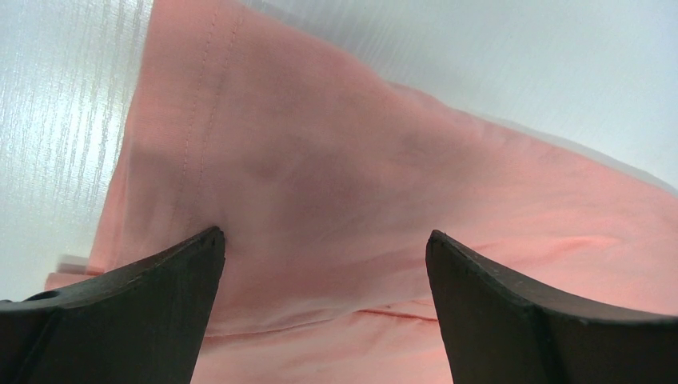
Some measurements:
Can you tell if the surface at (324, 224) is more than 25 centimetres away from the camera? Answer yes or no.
No.

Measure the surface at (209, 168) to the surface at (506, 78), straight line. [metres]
About 0.138 metres.

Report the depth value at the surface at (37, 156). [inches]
About 4.7 inches.

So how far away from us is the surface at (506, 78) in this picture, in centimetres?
About 15.9 centimetres.

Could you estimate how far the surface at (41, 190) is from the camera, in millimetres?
About 125 millimetres.

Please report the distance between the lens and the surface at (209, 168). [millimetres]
About 135 millimetres.

